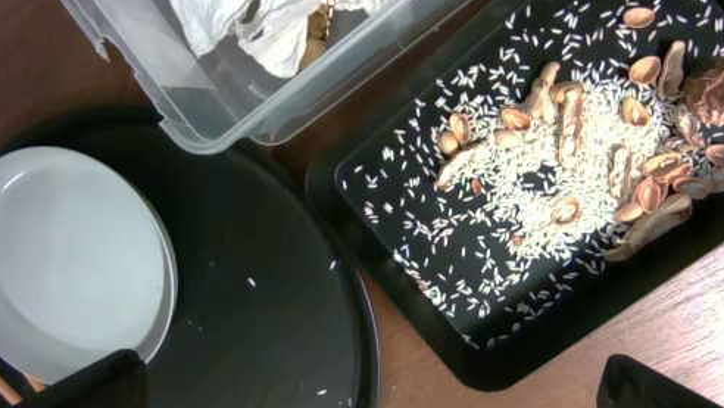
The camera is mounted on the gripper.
Distance from the spot at 13,99 to the spot at 292,236 in mm?
Roughly 243 mm.

Distance from the spot at 125,122 to the spot at 476,312 in mm?
Roughly 284 mm.

Distance from the spot at 192,385 to the spot at 389,143 in mm?
Roughly 242 mm.

If I'm looking through this camera, how far away is the spot at 192,385 in mm?
Roughly 374 mm.

